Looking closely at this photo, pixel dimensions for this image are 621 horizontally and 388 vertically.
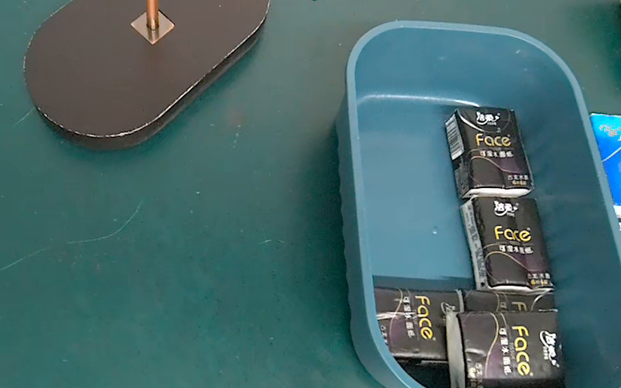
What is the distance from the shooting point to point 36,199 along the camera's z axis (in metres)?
0.307

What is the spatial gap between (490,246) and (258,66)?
214 millimetres

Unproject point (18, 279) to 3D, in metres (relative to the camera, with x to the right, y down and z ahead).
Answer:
(-0.193, 0.052, 0.282)

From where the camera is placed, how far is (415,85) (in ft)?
1.328

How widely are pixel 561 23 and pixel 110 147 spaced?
0.406m

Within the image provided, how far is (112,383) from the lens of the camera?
0.893ft

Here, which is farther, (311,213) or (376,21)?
(376,21)

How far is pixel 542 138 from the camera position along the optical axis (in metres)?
0.388

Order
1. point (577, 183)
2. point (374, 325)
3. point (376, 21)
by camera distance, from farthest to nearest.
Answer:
point (376, 21) → point (577, 183) → point (374, 325)

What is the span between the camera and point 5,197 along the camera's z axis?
0.302 m

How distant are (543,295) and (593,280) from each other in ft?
0.092

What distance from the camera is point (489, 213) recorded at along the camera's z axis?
0.362 meters

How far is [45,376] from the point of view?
26.4 centimetres

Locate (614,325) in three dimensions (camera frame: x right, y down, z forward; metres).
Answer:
(0.175, 0.076, 0.317)

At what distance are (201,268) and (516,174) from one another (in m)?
0.234

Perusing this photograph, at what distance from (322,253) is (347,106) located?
0.094m

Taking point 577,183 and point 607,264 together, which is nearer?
point 607,264

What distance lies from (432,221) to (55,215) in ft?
0.889

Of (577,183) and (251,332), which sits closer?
(251,332)

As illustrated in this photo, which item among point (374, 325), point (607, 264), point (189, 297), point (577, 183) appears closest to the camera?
point (374, 325)

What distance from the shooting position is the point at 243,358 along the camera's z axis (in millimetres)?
300

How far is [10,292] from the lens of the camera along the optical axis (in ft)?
0.910

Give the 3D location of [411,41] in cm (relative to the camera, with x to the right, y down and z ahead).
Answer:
(6.6, -9.8, 37.0)
